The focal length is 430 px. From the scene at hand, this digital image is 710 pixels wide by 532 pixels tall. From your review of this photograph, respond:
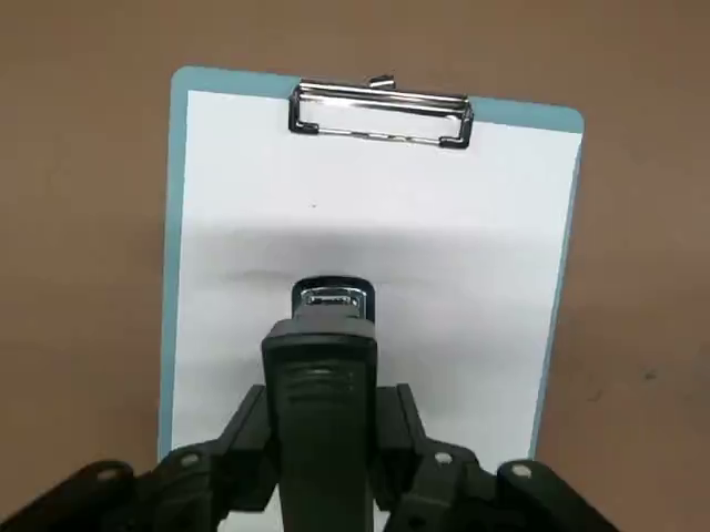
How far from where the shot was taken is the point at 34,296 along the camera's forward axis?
0.234 meters

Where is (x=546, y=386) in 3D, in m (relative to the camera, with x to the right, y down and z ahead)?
(0.111, 0.069, 0.253)

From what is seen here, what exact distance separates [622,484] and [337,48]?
307 millimetres

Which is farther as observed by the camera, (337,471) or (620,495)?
(620,495)

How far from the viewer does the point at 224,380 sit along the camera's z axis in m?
0.243

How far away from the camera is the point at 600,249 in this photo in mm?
244

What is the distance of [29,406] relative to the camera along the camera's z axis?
9.50 inches

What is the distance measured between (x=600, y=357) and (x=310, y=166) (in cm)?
20.1

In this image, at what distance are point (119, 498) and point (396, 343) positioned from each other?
172mm

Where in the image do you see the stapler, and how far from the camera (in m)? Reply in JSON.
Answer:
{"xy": [321, 388], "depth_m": 0.115}

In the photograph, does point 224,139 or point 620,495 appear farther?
point 620,495

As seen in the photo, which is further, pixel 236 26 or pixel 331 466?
pixel 236 26

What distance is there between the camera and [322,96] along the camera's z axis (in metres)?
0.222

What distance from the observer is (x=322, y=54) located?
8.84 inches

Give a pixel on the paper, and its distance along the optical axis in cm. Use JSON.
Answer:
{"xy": [445, 255], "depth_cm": 23.9}

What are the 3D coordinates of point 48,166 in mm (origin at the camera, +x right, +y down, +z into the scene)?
(-165, -55, 226)

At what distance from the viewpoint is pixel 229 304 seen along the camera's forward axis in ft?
0.778

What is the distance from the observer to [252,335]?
240 mm
